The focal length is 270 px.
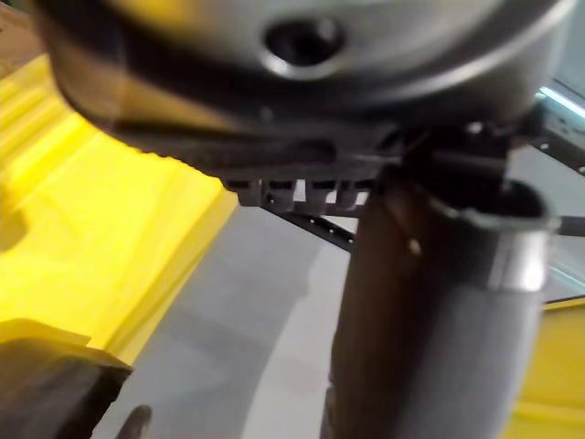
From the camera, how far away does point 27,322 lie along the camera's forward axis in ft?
0.586

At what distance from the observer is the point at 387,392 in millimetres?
60

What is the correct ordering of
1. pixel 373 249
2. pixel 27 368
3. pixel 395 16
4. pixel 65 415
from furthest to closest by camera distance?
pixel 65 415
pixel 27 368
pixel 373 249
pixel 395 16

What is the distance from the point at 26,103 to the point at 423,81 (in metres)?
0.165

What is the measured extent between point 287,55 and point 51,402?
0.253m

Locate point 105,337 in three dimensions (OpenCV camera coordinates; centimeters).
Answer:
(-22.8, 11.5, 31.3)

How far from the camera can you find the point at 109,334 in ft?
1.056

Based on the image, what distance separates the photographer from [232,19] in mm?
39

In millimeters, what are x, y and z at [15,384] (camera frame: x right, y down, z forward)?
(-156, 79, 143)

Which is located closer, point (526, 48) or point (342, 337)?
point (526, 48)

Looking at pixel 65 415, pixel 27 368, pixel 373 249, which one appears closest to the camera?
pixel 373 249

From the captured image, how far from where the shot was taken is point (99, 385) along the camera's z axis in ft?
0.724

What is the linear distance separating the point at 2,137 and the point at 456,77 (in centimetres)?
16.9

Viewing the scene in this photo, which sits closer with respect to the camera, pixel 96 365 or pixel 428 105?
pixel 428 105

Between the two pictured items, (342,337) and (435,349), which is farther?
(342,337)

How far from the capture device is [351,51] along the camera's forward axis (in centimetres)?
4.1

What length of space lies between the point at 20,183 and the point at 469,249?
18.8cm

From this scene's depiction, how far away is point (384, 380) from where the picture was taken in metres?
0.060

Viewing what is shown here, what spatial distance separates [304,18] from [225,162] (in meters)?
0.030

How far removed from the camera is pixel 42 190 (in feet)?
0.474

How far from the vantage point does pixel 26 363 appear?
148 mm

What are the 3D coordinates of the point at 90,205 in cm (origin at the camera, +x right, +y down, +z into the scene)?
(-14.7, -2.1, 18.7)

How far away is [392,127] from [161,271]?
403 millimetres
